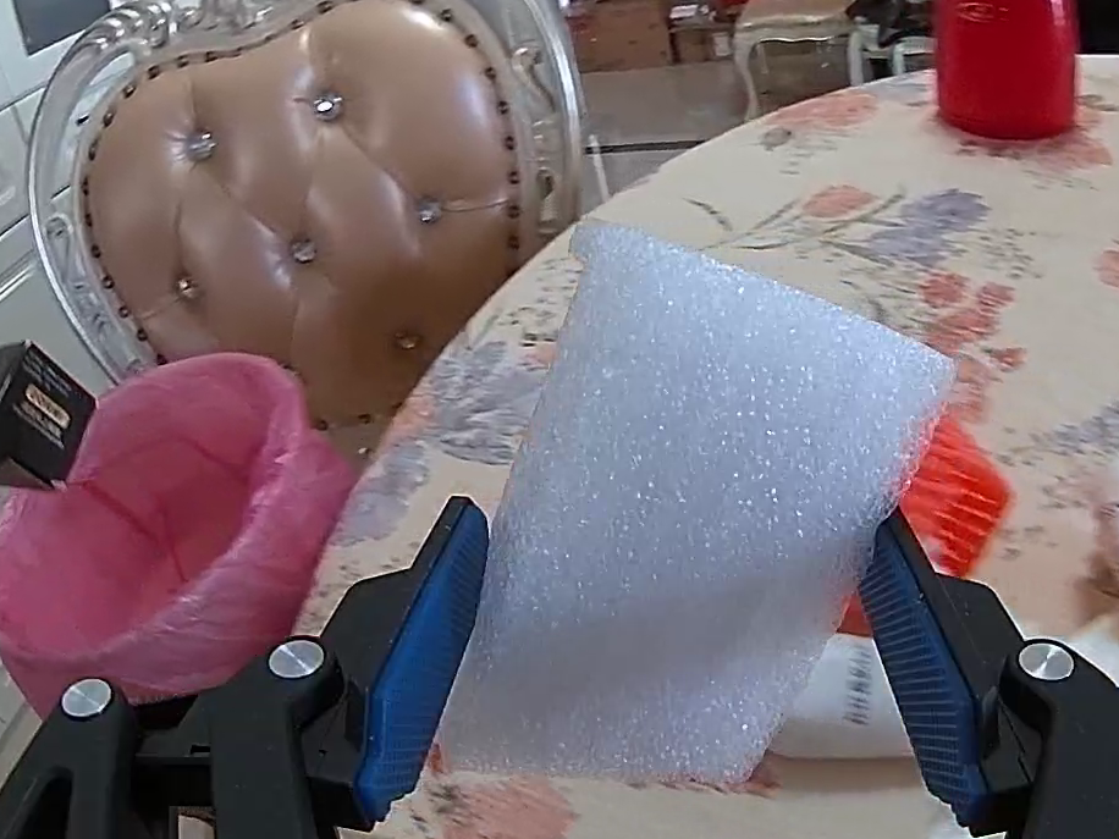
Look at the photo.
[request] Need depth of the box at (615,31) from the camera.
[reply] 390.9 centimeters
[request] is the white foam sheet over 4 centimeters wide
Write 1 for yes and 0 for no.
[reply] 1
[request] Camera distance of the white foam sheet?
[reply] 10.0 centimeters
